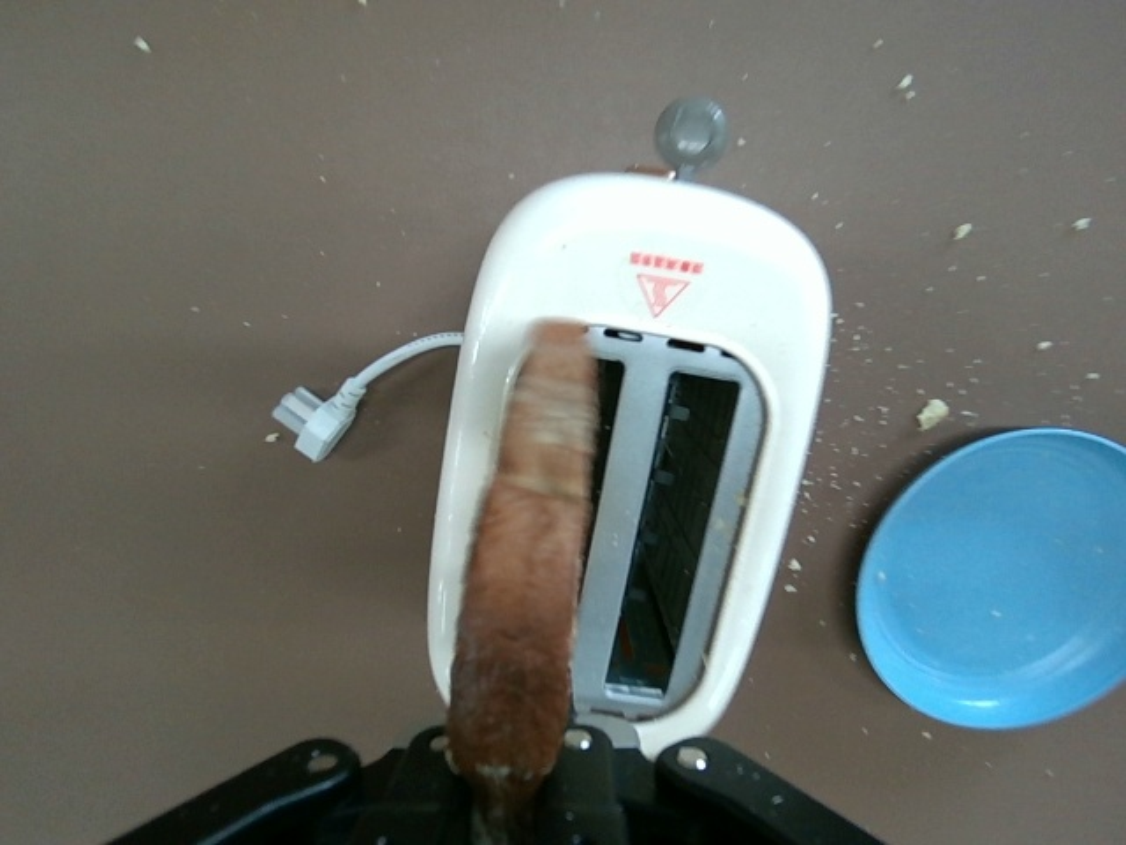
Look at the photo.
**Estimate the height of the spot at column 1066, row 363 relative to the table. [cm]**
It's 0.0 cm up.

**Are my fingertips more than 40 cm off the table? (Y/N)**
N

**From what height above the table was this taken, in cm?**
It's 38.9 cm up.

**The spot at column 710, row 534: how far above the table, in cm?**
Its height is 15.6 cm.

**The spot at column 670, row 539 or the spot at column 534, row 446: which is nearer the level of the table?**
The spot at column 670, row 539 is lower.

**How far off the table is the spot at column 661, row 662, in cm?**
Its height is 14.9 cm.

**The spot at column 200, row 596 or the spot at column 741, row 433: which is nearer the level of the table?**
The spot at column 200, row 596 is lower.

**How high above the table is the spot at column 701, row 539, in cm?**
Its height is 15.4 cm.

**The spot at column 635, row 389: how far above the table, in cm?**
Its height is 15.6 cm.

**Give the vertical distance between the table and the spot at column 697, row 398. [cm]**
It's 14.2 cm up.

